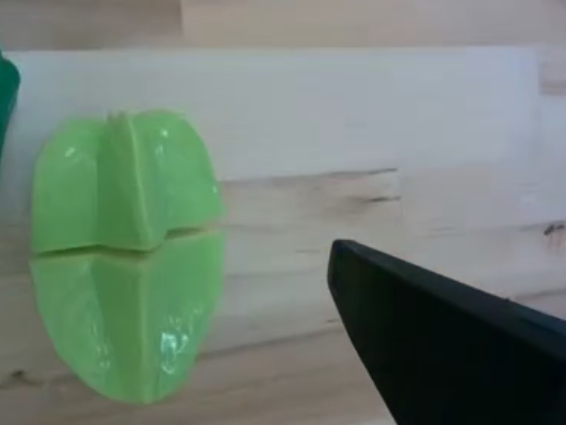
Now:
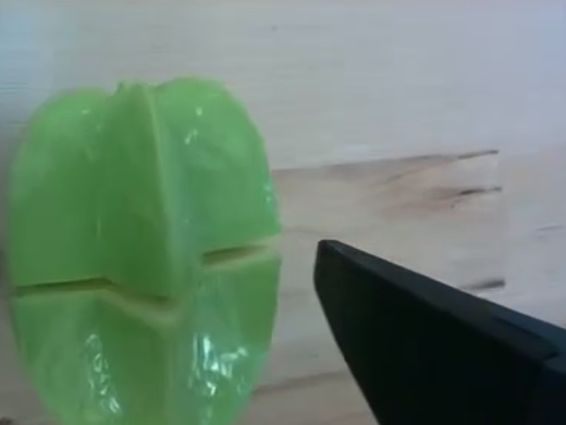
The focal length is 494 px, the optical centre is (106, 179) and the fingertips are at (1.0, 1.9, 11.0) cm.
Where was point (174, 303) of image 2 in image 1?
[145, 256]
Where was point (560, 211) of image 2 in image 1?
[447, 216]
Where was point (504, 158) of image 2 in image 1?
[402, 175]
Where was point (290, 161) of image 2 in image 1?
[238, 174]
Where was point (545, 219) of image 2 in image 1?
[437, 221]
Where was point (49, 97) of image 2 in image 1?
[59, 124]
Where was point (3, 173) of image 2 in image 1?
[29, 174]
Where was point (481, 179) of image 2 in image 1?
[386, 190]
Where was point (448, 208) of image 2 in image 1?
[361, 212]
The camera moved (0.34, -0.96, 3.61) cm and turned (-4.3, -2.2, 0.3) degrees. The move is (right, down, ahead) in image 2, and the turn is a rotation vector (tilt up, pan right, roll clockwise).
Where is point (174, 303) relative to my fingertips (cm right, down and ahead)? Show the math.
Same point in image 1: (145, 256)
Lens distortion: small
With the camera's turn undone = (145, 256) rotated by (4.3, 2.2, -0.3) degrees = (164, 218)
Shift in y = 218 − 303 = -85 px
Pixels from centre = 218 − 179 = 39 px
Depth = (focal length × move down − pixels from centre × move ahead) / shift = (494 × (-0.96) − 39 × 3.61) / (-85) = (-474.24 − 140.79) / (-85) = -615.03 / (-85) = 7.2 cm
Right of the camera = (x − centre x) × depth / focal length = (174 − 106) × 7.2 / 494 = 1.0 cm
Down from the camera = (y − centre y) × depth / focal length = (303 − 179) × 7.2 / 494 = 1.8 cm
From the fingertips = (right, down, depth) − fingertips = (1.0, 1.8, 7.2) − (1.0, 1.9, 11.0) = (0.0, -0.1, -3.8) cm
Would closing now pinch that exact spot? maybe
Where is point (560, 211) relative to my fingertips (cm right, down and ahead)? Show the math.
Same point in image 1: (447, 216)
Lens distortion: small
With the camera's turn undone = (447, 216) rotated by (4.3, 2.2, -0.3) degrees = (475, 177)
Shift in x = 475 − 560 = -85 px
Pixels from centre = 475 − 106 = 369 px
Depth = (focal length × move right − pixels from centre × move ahead) / shift = (494 × 0.34 − 369 × 3.61) / (-85) = (167.96 − 1332.09) / (-85) = -1164.13 / (-85) = 13.7 cm
Right of the camera ≈ 12.8 cm
Down from the camera ≈ 0.9 cm
From the fingertips = (right, down, depth) − fingertips = (12.8, 0.9, 13.7) − (1.0, 1.9, 11.0) = (11.8, -1.0, 2.7) cm
Would closing now pinch that exact spot? no
